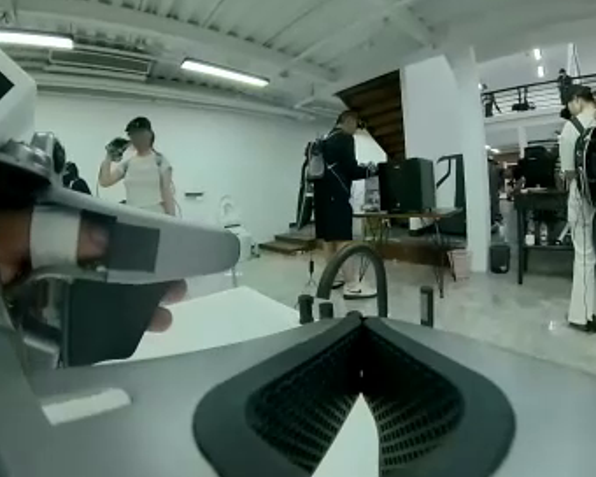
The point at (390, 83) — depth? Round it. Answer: That's 132 inches.
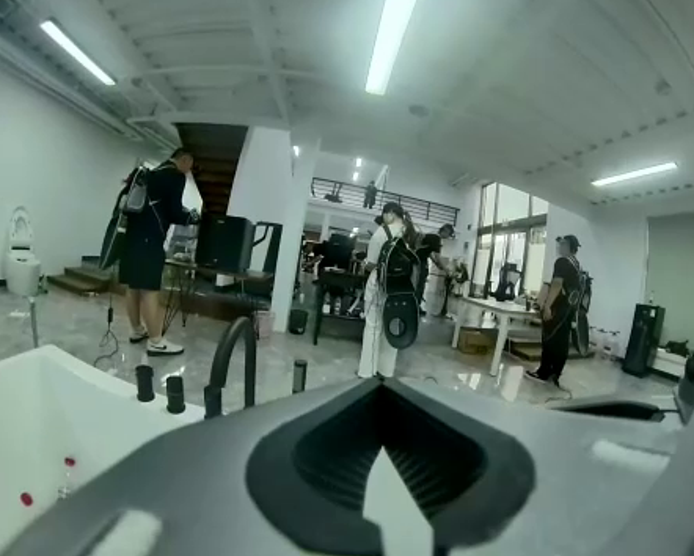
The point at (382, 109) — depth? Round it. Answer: That's 94 inches.
